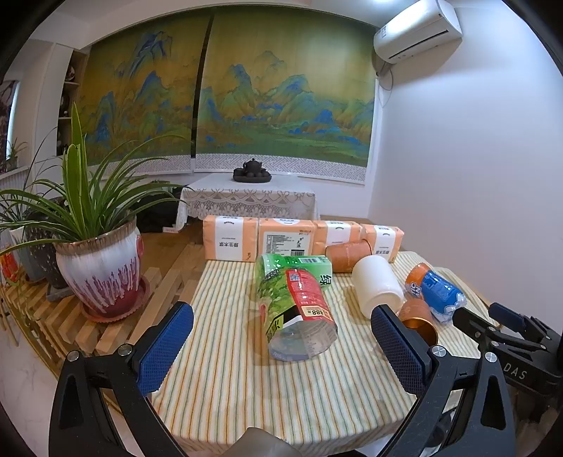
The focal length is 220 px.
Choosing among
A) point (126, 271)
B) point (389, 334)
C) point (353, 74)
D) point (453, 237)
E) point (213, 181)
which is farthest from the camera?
point (353, 74)

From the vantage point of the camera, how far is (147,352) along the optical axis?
6.1cm

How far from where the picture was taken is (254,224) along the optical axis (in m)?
0.428

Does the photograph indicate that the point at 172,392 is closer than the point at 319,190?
Yes

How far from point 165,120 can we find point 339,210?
1.761 metres

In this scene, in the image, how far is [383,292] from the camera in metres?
0.283

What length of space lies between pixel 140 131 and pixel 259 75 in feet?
3.733

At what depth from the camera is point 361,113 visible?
157.5cm

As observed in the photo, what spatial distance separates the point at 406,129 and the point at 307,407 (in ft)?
5.745

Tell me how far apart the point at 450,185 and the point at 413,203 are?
1.207 feet

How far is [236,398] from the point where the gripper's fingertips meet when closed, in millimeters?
151

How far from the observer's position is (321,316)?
21.2 cm

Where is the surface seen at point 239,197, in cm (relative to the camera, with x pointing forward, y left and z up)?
(109.6, 22.4, 21.8)

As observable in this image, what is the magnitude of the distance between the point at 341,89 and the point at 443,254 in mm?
1510

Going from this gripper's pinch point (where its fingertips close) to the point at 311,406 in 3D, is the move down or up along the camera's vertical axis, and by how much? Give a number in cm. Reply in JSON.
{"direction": "down", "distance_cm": 14.4}

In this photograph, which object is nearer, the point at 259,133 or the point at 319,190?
the point at 259,133

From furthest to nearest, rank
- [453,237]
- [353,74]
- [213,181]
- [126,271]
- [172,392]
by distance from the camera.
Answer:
[353,74] → [213,181] → [453,237] → [126,271] → [172,392]

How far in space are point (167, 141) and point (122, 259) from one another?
1716mm

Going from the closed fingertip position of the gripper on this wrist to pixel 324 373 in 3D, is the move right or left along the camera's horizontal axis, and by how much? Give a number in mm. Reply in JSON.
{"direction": "right", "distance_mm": 50}

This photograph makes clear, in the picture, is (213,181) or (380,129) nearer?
(213,181)

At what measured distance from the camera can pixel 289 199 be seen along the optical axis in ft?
3.647

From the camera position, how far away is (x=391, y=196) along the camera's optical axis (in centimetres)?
157.0

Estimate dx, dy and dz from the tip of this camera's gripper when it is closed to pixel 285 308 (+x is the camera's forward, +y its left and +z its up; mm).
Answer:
(93, -3, -39)

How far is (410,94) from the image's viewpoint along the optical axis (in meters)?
1.139

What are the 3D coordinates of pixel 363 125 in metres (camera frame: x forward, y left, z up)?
(1.622, -0.706, 1.005)

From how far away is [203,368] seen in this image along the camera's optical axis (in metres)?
0.211

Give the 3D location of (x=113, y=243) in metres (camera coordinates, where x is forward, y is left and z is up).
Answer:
(0.226, 0.227, -0.004)
